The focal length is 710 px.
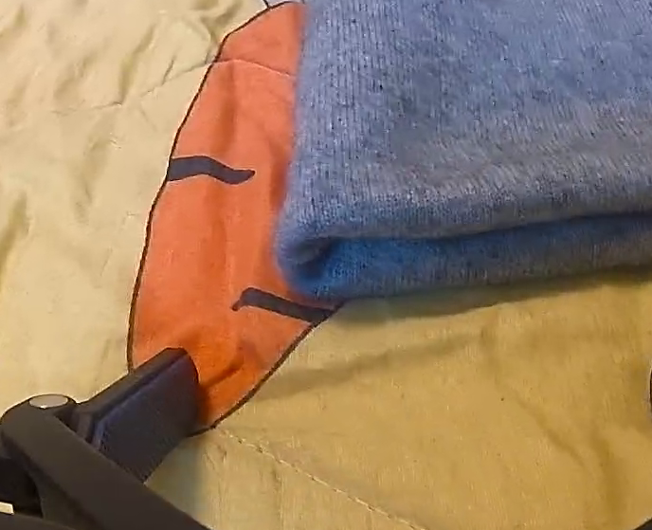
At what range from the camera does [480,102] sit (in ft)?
0.612

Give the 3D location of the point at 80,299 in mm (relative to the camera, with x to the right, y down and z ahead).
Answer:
(-64, 10, 176)

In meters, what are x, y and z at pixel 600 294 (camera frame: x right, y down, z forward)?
(0.065, 0.008, 0.160)

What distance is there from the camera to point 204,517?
0.136 m

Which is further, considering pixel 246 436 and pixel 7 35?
pixel 7 35

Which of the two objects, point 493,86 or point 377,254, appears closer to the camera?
point 377,254

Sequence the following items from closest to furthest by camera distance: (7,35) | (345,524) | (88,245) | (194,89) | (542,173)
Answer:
(345,524), (542,173), (88,245), (194,89), (7,35)

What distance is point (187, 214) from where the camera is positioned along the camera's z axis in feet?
0.634

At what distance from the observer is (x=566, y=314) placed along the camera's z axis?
158mm

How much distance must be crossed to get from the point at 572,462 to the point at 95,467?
9.4 cm

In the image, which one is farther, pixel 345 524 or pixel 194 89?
pixel 194 89

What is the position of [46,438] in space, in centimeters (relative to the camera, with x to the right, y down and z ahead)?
(-3.7, 2.3, 8.8)

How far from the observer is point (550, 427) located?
5.51 inches

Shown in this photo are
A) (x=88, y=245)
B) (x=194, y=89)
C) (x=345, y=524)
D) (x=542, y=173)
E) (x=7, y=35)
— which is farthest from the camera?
(x=7, y=35)

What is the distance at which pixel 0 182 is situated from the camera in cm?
21.2

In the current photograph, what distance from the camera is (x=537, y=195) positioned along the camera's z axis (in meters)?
0.154

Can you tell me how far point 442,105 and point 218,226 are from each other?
0.221 feet

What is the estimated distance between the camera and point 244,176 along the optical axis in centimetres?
20.1

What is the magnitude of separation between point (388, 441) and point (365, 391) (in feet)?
0.043

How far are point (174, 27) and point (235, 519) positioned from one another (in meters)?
0.208

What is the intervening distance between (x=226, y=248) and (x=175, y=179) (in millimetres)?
35

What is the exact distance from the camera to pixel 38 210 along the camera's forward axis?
7.92 inches

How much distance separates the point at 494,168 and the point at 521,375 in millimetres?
48
